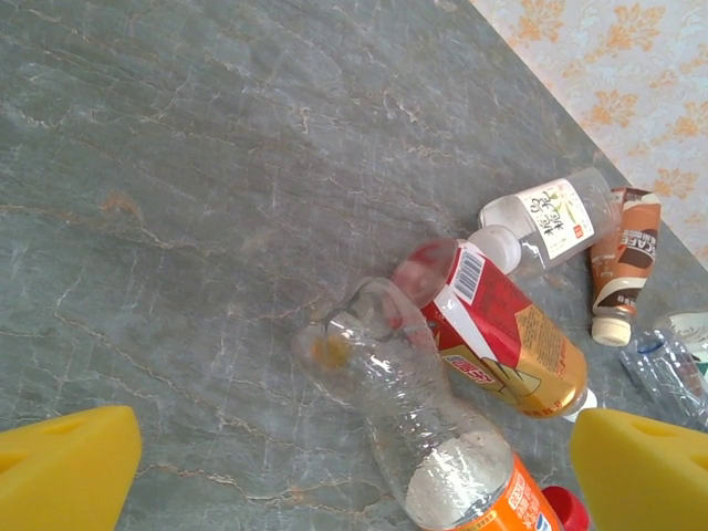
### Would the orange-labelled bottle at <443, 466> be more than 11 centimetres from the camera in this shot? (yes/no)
yes

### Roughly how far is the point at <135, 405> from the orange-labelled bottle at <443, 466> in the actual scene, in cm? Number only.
15.5

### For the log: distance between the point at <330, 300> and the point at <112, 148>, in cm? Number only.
15.0

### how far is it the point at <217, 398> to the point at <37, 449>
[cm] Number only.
16.2

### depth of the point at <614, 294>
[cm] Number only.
42.0

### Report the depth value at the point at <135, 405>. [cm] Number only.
20.6

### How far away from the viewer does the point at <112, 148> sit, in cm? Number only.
23.1

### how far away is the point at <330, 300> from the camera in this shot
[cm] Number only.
27.9

